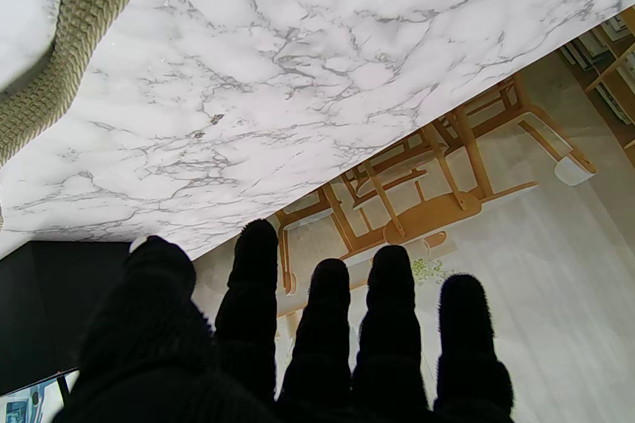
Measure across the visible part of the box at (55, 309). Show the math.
Real span: about 14.8 cm
Edge pixels: (42, 241), (68, 373)
Span in pixels = sqrt((68 - 42)^2 + (373 - 241)^2) = 135 px
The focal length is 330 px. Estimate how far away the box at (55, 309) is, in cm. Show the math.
Depth = focal length * real span / span in pixels = 330 * 14.8 / 135 = 36.2 cm
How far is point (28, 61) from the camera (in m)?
0.164
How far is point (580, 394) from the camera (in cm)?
48.6
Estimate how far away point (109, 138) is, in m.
0.244
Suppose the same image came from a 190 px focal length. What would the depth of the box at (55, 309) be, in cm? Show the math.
Depth = focal length * real span / span in pixels = 190 * 14.8 / 135 = 20.8 cm
